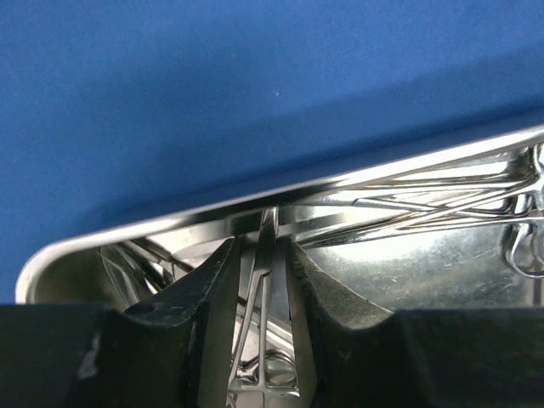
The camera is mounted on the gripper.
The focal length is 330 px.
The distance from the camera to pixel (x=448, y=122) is 130 millimetres.
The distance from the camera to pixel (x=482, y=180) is 136 millimetres.
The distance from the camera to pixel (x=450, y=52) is 121 millimetres.
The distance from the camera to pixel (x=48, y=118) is 134 millimetres.
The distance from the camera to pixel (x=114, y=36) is 123 millimetres.
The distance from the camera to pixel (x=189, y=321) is 63 millimetres.
